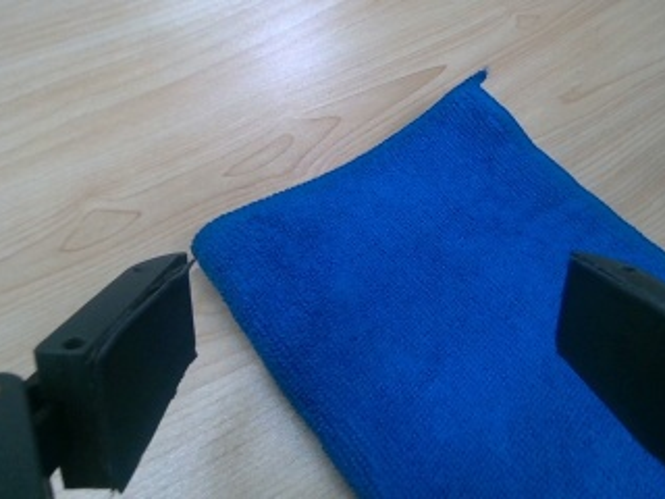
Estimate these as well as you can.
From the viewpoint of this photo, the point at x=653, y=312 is 2.9in away.
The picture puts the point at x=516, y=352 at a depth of 6.2in.
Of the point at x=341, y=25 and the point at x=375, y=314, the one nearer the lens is the point at x=375, y=314.
